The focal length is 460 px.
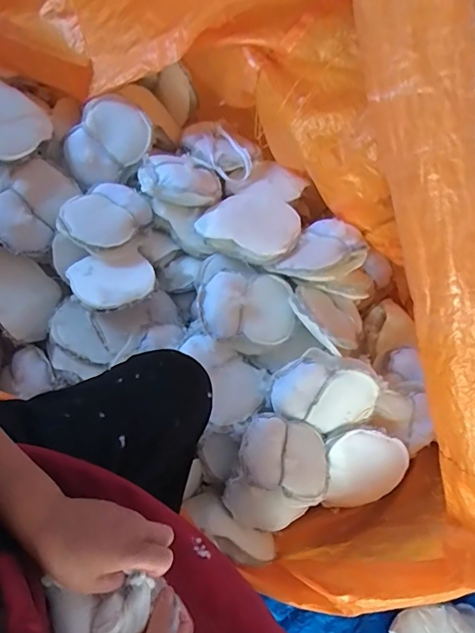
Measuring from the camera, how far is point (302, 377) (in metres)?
0.774

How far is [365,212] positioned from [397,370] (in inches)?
11.71

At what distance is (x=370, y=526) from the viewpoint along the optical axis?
0.853m

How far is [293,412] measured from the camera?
802mm

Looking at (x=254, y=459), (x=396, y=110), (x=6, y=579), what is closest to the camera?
(x=6, y=579)

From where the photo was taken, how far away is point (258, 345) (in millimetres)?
821

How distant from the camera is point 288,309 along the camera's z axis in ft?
2.753

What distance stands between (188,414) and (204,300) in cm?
28.3

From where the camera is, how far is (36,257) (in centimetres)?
83.1

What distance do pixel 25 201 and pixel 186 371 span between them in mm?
482

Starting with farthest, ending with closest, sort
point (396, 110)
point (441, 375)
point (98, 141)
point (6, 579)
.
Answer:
1. point (98, 141)
2. point (441, 375)
3. point (396, 110)
4. point (6, 579)

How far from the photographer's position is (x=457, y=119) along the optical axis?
55.0 cm

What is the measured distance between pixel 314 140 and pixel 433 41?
0.246 metres

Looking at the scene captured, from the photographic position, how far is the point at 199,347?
800 mm

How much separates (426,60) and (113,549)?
56.2 centimetres

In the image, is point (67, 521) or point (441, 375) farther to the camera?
point (441, 375)

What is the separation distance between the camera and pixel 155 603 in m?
0.386

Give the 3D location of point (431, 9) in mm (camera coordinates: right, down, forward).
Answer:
(175, -280, 534)

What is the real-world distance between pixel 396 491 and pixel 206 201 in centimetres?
66.0

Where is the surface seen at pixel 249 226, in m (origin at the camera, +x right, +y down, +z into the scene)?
(0.012, -0.140, 0.827)

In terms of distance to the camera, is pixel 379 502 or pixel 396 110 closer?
pixel 396 110

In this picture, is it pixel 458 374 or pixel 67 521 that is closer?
pixel 67 521

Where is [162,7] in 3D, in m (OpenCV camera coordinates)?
(-0.137, -0.498, 0.863)
